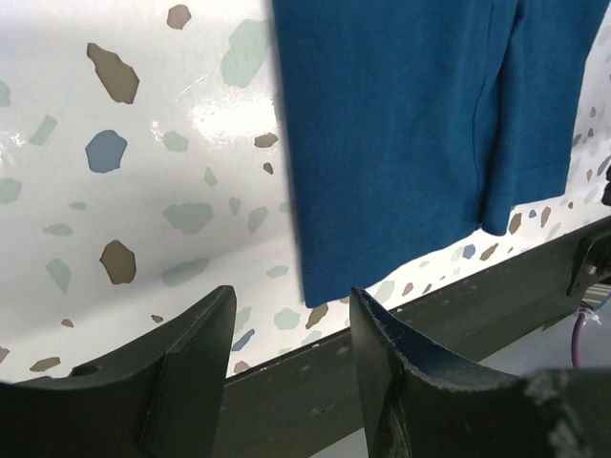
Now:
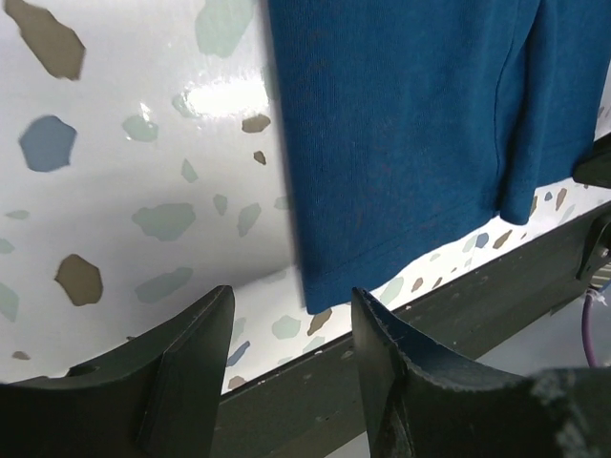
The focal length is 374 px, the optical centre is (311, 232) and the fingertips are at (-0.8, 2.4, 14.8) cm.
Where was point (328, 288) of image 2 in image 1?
[324, 284]
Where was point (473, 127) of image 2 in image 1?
[452, 148]
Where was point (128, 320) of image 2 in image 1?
[154, 300]
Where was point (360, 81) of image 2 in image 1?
[352, 108]
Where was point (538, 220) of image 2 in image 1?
[524, 236]
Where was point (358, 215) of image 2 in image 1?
[351, 220]
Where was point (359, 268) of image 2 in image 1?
[352, 268]
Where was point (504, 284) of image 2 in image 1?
[493, 295]
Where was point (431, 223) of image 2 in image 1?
[418, 231]
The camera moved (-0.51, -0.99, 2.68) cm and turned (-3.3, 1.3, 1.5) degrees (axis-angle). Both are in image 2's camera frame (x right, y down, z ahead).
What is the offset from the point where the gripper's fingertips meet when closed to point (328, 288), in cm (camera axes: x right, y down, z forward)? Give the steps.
Match in image 1: (324, 284)
Lens distortion: small
Corrected for the turn = (324, 284) rotated by (3.3, -1.3, -1.5) degrees = (317, 262)
Parallax in y = 262 − 288 = -26 px
Pixels from centre = 262 − 232 = 30 px
Depth = (focal length × move down − pixels from centre × move ahead) ÷ parallax = (374 × (-0.99) − 30 × 2.68) ÷ (-26) = (-370.26 − 80.4) ÷ (-26) = -450.66 ÷ (-26) = 17.3 cm
Right of the camera = (x − centre x) × depth ÷ focal length = (328 − 311) × 17.3 ÷ 374 = 0.8 cm
Down from the camera = (y − centre y) × depth ÷ focal length = (288 − 232) × 17.3 ÷ 374 = 2.6 cm
From the fingertips = (right, down, depth) − fingertips = (0.8, 2.6, 17.3) − (-0.8, 2.4, 14.8) = (1.6, 0.2, 2.5) cm
Would closing now pinch that exact spot? no
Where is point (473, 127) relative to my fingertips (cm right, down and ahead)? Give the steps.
Match in image 1: (452, 148)
Lens distortion: small
Corrected for the turn = (452, 148) rotated by (3.3, -1.3, -1.5) degrees = (442, 122)
Parallax in x = 442 − 473 = -31 px
Pixels from centre = 442 − 311 = 131 px
Depth = (focal length × move right − pixels from centre × move ahead) ÷ parallax = (374 × (-0.51) − 131 × 2.68) ÷ (-31) = (-190.74 − 351.08) ÷ (-31) = -541.82 ÷ (-31) = 17.5 cm
Right of the camera = (x − centre x) × depth ÷ focal length = (473 − 311) × 17.5 ÷ 374 = 7.6 cm
Down from the camera = (y − centre y) × depth ÷ focal length = (127 − 232) × 17.5 ÷ 374 = -4.9 cm
From the fingertips = (right, down, depth) − fingertips = (7.6, -4.9, 17.5) − (-0.8, 2.4, 14.8) = (8.4, -7.3, 2.7) cm
Would closing now pinch that exact spot? no
